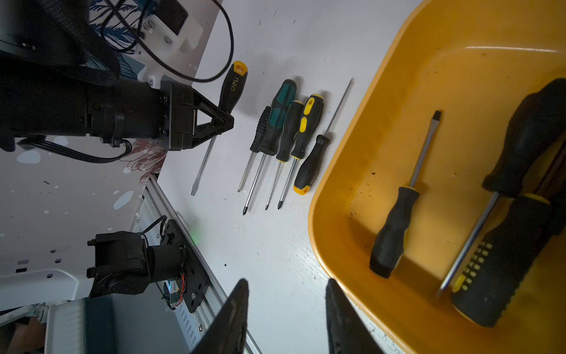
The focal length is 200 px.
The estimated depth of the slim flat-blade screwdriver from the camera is 18.1 cm.
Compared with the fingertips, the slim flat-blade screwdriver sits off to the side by 10.9 cm to the right.
